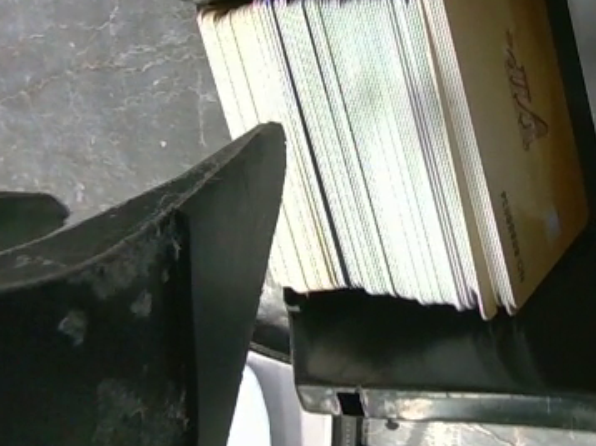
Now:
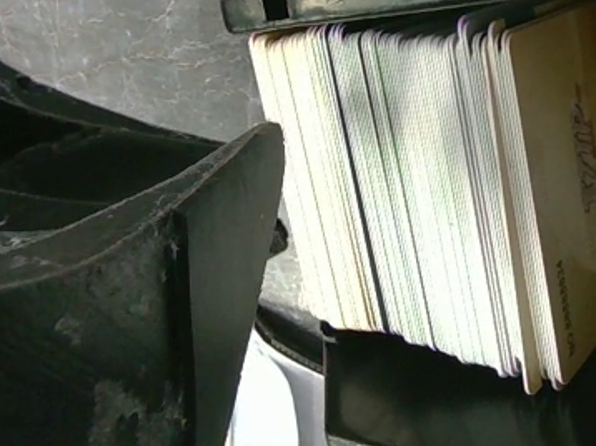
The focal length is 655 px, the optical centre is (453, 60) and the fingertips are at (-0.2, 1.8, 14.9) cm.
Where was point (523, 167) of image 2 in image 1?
[464, 108]
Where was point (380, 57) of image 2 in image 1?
[324, 17]
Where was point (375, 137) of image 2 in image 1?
[325, 96]
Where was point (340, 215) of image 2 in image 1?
[296, 179]
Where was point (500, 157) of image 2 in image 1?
[442, 100]
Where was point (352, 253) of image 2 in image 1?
[310, 216]
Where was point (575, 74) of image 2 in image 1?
[505, 22]
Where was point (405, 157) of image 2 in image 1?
[354, 111]
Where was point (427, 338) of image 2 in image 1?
[387, 287]
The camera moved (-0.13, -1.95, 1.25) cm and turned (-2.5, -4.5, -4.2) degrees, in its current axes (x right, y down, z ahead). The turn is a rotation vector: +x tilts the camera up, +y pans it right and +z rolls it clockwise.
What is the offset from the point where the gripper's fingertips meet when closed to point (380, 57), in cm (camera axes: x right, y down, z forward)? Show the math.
Match in image 1: (324, 17)
Lens distortion: small
Corrected for the turn = (324, 17) rotated by (2.5, 4.5, 4.2) degrees = (381, -19)
Disparity in y = -19 − 57 = -76 px
Pixels from centre = -19 − 60 = -79 px
Depth = (focal length × move down − pixels from centre × move ahead) / disparity = (655 × (-1.95) − (-79) × 1.25) / (-76) = (-1277.25 − (-98.75)) / (-76) = -1178.5 / (-76) = 15.5 cm
Right of the camera = (x − centre x) × depth / focal length = (380 − 453) × 15.5 / 655 = -1.7 cm
Down from the camera = (y − centre y) × depth / focal length = (57 − 60) × 15.5 / 655 = -0.1 cm
From the fingertips = (right, down, depth) − fingertips = (-1.7, -0.1, 15.5) − (-0.2, 1.8, 14.9) = (-1.5, -1.9, 0.6) cm
Would the fingertips close on that exact spot? no
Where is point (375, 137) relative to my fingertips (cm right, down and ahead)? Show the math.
Match in image 1: (325, 96)
Lens distortion: small
Corrected for the turn = (325, 96) rotated by (2.5, 4.5, 4.2) degrees = (377, 60)
Disparity in y = 60 − 137 = -77 px
Pixels from centre = 60 − 60 = 0 px
Depth = (focal length × move down − pixels from centre × move ahead) / disparity = (655 × (-1.95) − 0 × 1.25) / (-77) = (-1277.25 − 0) / (-77) = -1277.25 / (-77) = 16.6 cm
Right of the camera = (x − centre x) × depth / focal length = (375 − 453) × 16.6 / 655 = -2.0 cm
Down from the camera = (y − centre y) × depth / focal length = (137 − 60) × 16.6 / 655 = 2.0 cm
From the fingertips = (right, down, depth) − fingertips = (-2.0, 2.0, 16.6) − (-0.2, 1.8, 14.9) = (-1.8, 0.2, 1.7) cm
Would the fingertips close on that exact spot? maybe
